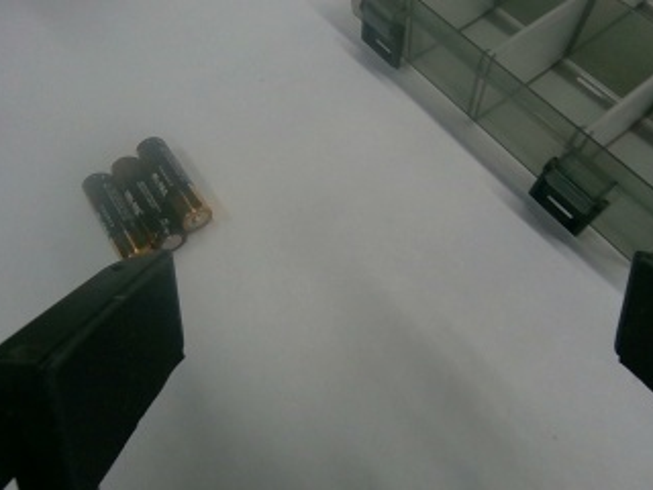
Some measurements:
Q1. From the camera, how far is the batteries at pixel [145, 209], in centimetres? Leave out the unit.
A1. 19.4

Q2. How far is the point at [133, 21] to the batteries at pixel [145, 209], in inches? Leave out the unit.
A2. 5.3

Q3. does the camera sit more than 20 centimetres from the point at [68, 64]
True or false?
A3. True

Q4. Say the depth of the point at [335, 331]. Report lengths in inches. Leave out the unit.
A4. 7.0

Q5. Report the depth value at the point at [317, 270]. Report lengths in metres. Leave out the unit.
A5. 0.189

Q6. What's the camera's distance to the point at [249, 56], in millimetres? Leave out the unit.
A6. 240

